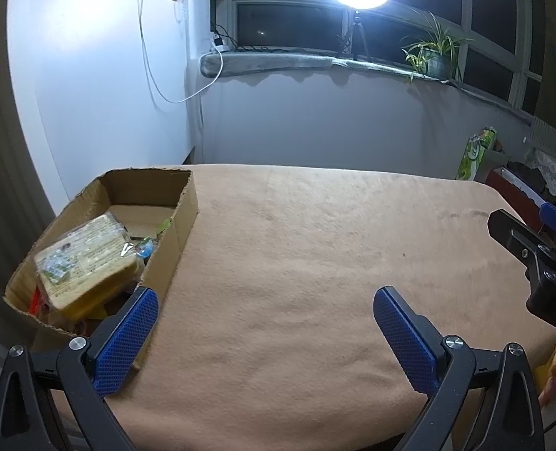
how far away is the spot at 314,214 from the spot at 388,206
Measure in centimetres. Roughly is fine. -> About 13 cm.
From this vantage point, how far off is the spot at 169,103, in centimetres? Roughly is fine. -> Depth: 58 cm.
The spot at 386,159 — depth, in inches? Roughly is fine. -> Depth: 34 in.
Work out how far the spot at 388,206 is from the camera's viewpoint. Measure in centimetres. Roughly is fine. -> I'd say 38 cm.
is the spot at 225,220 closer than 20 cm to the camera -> No.
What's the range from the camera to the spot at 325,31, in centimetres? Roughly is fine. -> The camera is 117 cm from the spot at 325,31.
